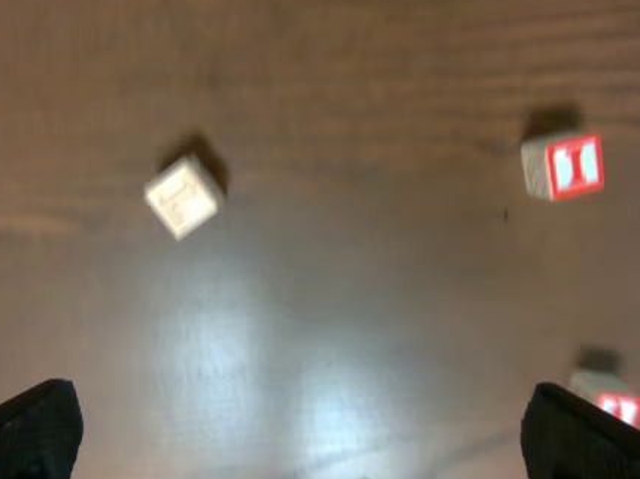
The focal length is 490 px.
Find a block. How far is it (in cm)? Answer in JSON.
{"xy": [564, 170], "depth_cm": 26.0}
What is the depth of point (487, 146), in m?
0.287
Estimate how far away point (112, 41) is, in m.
0.270
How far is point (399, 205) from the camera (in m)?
0.294
